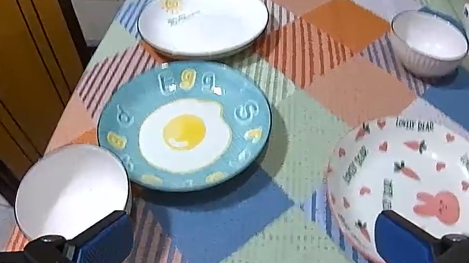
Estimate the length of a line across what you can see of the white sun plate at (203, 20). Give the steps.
Real size ~ 19.8 cm
Edges: (138, 21), (268, 21)
Apparent size = 268 - 138 = 130 px
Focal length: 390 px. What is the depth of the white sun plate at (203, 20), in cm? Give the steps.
Distance = focal length * real size / apparent size = 390 * 19.8 / 130 = 59.4 cm
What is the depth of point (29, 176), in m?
0.341
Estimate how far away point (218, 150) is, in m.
0.436
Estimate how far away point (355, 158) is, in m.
0.419
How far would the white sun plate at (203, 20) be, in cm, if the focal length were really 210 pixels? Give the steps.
Distance = focal length * real size / apparent size = 210 * 19.8 / 130 = 32.0 cm
